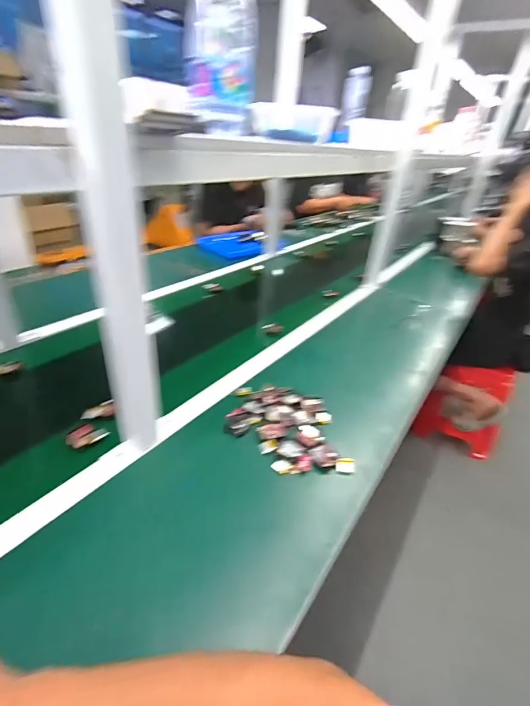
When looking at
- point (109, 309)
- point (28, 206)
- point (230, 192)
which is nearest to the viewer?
point (109, 309)

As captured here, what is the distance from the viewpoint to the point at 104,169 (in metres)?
0.335

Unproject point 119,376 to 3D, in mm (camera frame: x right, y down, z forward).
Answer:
(-196, 31, 475)

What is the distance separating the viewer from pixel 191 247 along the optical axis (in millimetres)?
1444

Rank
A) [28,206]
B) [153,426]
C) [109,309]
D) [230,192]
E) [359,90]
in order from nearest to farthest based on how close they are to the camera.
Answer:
[109,309] < [153,426] < [28,206] < [359,90] < [230,192]

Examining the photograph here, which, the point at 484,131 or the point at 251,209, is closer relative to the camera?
the point at 251,209

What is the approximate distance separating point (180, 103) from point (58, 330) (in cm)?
51.4

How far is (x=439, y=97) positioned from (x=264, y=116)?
155.7cm

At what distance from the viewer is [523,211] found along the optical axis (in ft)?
3.649

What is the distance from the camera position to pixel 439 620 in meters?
1.007

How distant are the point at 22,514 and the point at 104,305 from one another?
28.3cm

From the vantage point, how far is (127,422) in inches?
20.49

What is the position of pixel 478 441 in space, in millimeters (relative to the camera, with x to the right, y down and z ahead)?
(884, 366, 1460)

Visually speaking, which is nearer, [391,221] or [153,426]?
[153,426]

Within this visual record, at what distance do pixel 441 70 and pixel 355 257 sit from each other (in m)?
1.211

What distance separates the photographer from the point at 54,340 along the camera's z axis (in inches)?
30.50

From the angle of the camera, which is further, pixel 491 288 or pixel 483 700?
pixel 491 288

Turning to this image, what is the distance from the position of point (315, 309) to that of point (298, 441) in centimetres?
57.6

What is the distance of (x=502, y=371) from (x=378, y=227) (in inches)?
29.36

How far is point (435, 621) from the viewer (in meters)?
1.012

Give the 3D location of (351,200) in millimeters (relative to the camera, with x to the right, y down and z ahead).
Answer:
(503, -888, 2046)

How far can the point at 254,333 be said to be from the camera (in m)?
0.852

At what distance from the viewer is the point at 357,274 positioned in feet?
4.140
